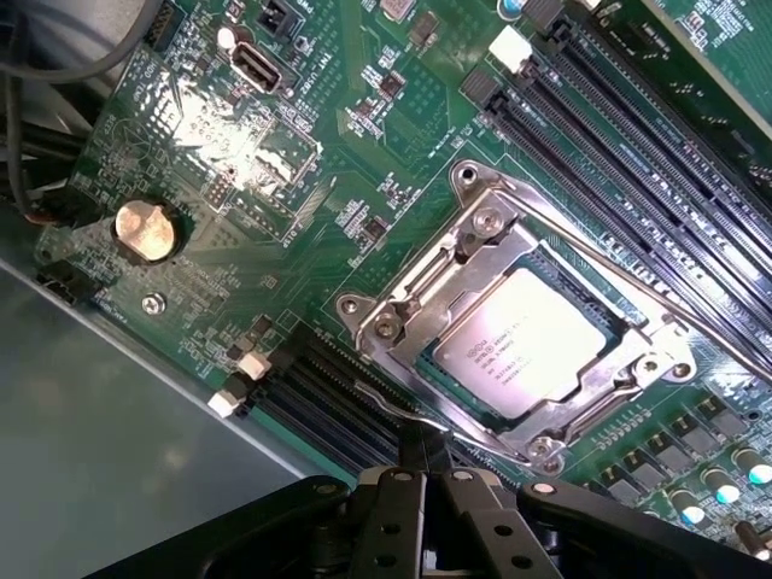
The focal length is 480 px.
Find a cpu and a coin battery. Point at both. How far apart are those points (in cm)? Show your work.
Cpu: at (528, 343), depth ≈ 14.9 cm
Coin battery: at (146, 228), depth ≈ 15.2 cm
Offset across the image ≈ 12.7 cm
Depth offset = 15.2 - 14.9 = 0.3 cm
Straight-line distance = √(offset across the image² + depth offset²) = √(12.7² + 0.3²) = 12.7 cm
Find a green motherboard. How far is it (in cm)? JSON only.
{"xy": [240, 134], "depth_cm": 14.2}
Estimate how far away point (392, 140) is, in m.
0.138
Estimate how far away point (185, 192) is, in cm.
15.1
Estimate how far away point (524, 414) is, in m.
0.161
